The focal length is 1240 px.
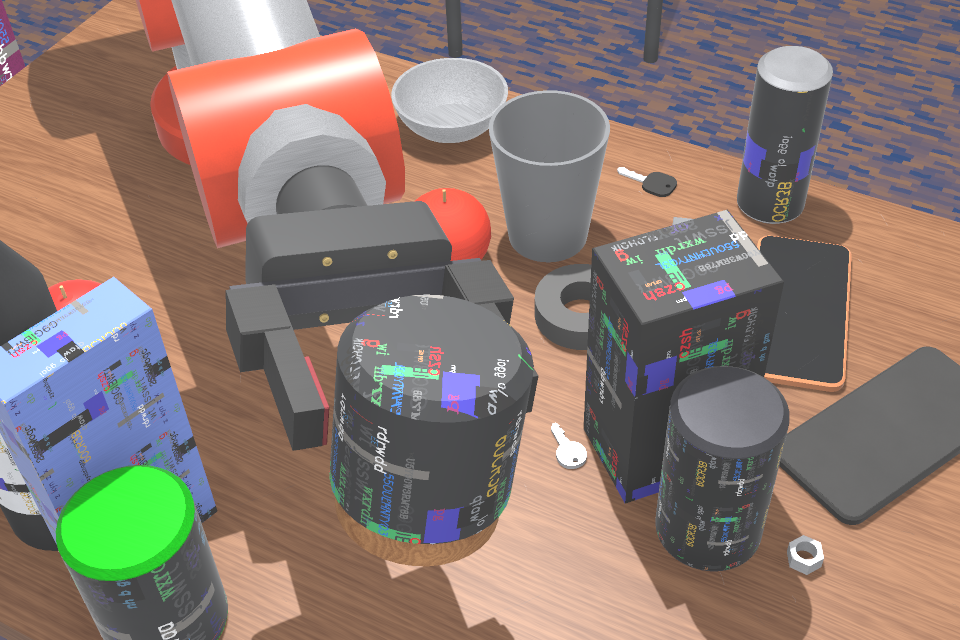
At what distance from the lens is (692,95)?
231.0 centimetres

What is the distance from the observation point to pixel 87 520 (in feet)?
2.173

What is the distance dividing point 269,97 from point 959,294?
52.9 cm

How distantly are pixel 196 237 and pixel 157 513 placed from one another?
35.9 centimetres

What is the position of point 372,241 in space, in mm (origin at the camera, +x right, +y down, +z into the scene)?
(-54, -40, 622)

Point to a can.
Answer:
(142, 557)

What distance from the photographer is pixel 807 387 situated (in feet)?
2.787

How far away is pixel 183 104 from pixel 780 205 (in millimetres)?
476

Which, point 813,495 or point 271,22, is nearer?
point 271,22

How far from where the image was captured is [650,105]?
2293 millimetres

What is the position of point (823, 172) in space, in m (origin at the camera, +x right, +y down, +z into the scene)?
(0.597, -0.256, 2.148)

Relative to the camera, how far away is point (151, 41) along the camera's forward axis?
37.08 inches

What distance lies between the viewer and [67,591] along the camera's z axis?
75.9 cm

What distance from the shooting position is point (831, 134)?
221.9 centimetres

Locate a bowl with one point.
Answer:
(449, 98)

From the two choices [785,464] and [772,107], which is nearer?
[785,464]

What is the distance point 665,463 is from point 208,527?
294 mm

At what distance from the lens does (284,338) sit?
22.51 inches

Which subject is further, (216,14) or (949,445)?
(949,445)
